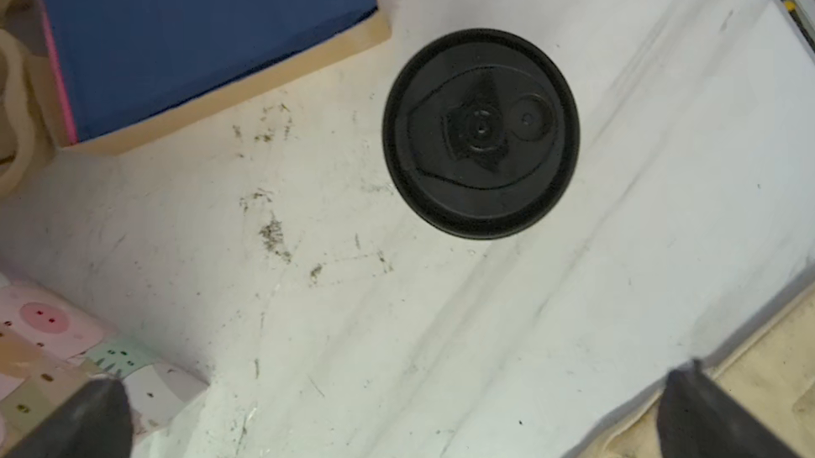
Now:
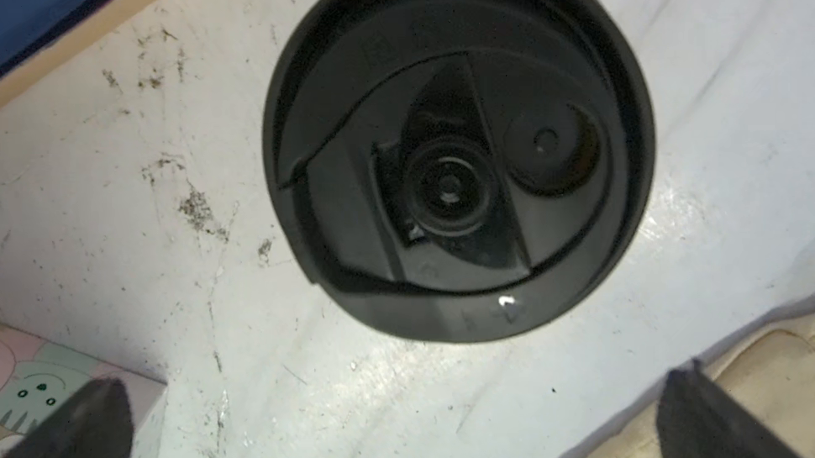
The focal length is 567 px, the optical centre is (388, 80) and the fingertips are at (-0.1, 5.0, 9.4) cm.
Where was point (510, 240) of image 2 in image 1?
[507, 162]
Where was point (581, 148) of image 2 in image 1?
[543, 123]
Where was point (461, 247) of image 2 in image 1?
[484, 160]
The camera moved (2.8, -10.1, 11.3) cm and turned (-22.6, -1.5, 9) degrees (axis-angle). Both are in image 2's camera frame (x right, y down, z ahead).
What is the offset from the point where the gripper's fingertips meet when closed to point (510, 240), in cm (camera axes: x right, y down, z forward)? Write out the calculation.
Same point in image 1: (507, 162)
Lens distortion: small
Corrected for the turn = (507, 162) rotated by (22.6, 1.5, -9) degrees = (520, -87)
Shift in y = -87 - 240 = -327 px
Pixels from centre = -87 - 80 = -167 px
Depth = (focal length · move down - pixels from centre · move ahead) / shift = (567 · (-10.1) - (-167) · 11.3) / (-327) = (-5726.7 - (-1887.1)) / (-327) = -3839.6 / (-327) = 11.7 cm
Right of the camera ≈ 2.5 cm
Down from the camera ≈ 3.1 cm
From the fingertips = (right, down, depth) - fingertips = (2.5, 3.1, 11.7) - (-0.1, 5.0, 9.4) = (2.6, -1.9, 2.3) cm
If I closed now, would that point be between the fingertips? no
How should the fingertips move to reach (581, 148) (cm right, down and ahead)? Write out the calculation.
Same point in image 1: (543, 123)
Lens distortion: small
Corrected for the turn = (543, 123) rotated by (22.6, 1.5, -9) degrees = (556, -135)
Shift in y = -135 - 148 = -283 px
Pixels from centre = -135 - 80 = -215 px
Depth = (focal length · move down - pixels from centre · move ahead) / shift = (567 · (-10.1) - (-215) · 11.3) / (-283) = (-5726.7 - (-2429.5)) / (-283) = -3297.2 / (-283) = 11.7 cm
Right of the camera = (x - centre x) · depth / focal length = (581 - 388) · 11.7 / 567 = 4.0 cm
Down from the camera = (y - centre y) · depth / focal length = (148 - 80) · 11.7 / 567 = 1.4 cm
From the fingertips = (right, down, depth) - fingertips = (4.0, 1.4, 11.7) - (-0.1, 5.0, 9.4) = (4.1, -3.6, 2.3) cm
If I closed now, would that point be between the fingertips? no
